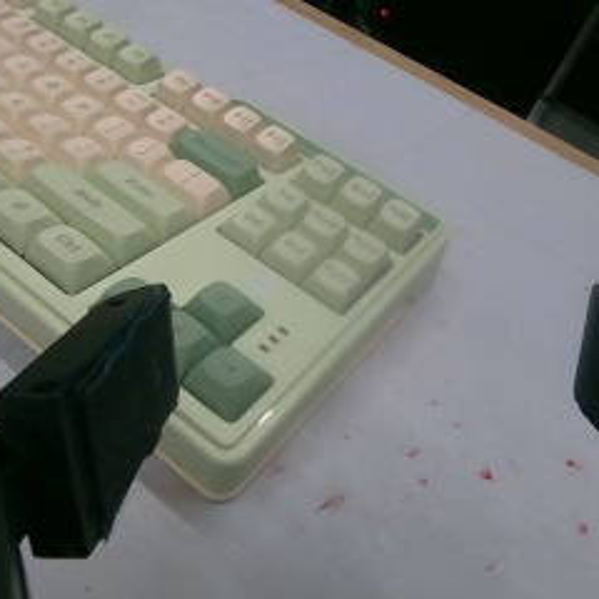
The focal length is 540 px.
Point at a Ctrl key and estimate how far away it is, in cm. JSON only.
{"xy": [63, 255], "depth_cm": 16.6}
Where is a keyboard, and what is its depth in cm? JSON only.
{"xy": [78, 175], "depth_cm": 20.0}
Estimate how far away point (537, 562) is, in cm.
17.3
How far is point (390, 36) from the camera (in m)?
1.874
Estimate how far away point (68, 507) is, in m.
0.066
